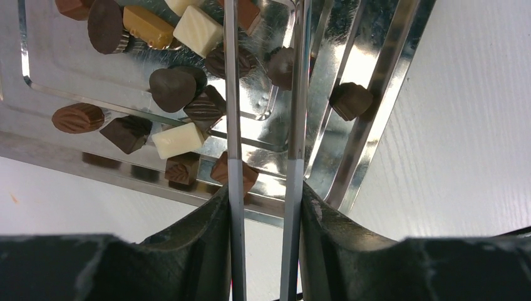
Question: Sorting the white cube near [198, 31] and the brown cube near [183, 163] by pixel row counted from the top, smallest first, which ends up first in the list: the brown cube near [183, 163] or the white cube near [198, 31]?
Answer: the white cube

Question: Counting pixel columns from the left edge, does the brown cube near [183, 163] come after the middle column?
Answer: no

